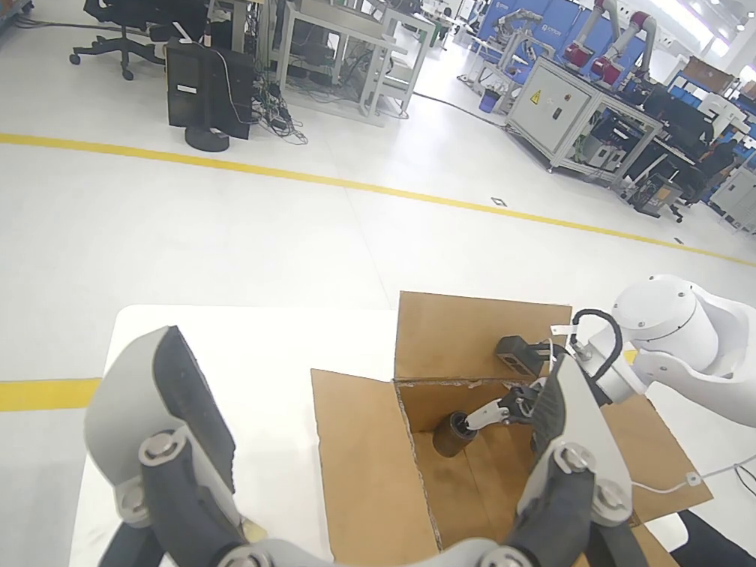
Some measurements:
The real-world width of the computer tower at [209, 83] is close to 47.1 cm.
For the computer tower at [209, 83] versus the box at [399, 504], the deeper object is the computer tower.
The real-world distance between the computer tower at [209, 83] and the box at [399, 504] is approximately 255.9 cm.
